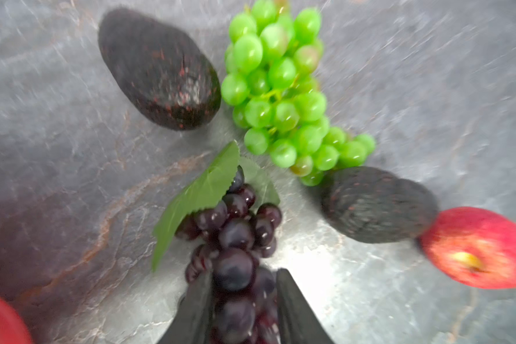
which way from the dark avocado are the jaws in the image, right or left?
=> right
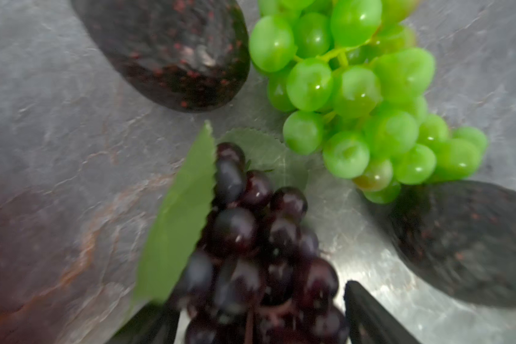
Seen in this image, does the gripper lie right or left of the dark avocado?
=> right
